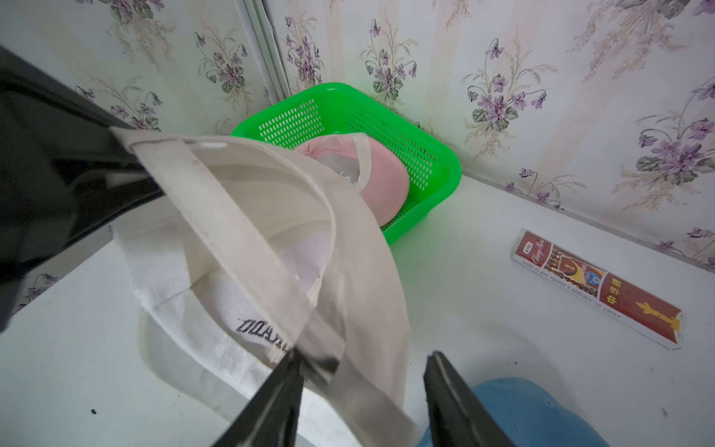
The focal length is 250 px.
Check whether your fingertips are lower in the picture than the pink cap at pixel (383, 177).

yes

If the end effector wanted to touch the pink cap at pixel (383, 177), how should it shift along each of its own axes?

right 1.6 inches / down 1.9 inches / forward 15.0 inches

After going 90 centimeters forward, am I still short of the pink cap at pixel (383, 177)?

no

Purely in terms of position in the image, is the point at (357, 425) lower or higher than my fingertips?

lower

